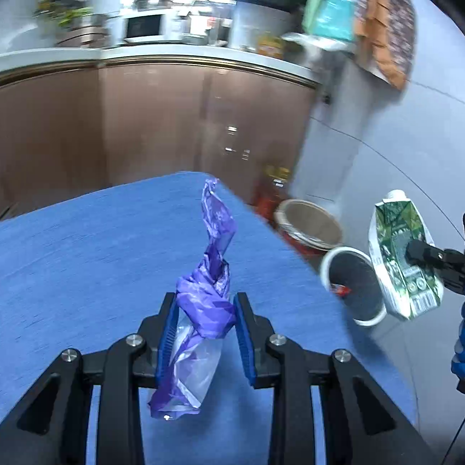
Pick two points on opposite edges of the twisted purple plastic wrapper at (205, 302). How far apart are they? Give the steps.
Real size ≈ 2.9 cm
Edge pixels: (176, 296), (234, 309)
Apparent size = sqrt((234 - 176)^2 + (309 - 296)^2) = 59 px
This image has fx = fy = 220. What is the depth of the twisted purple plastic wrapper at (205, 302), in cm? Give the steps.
Distance from the camera = focal length * real size / apparent size = 220 * 2.9 / 59 = 10.8 cm
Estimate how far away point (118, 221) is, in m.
0.33
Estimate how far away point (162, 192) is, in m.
0.40
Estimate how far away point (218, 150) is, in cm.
90.8
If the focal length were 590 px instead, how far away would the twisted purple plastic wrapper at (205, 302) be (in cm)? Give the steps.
Distance from the camera = focal length * real size / apparent size = 590 * 2.9 / 59 = 29.0 cm
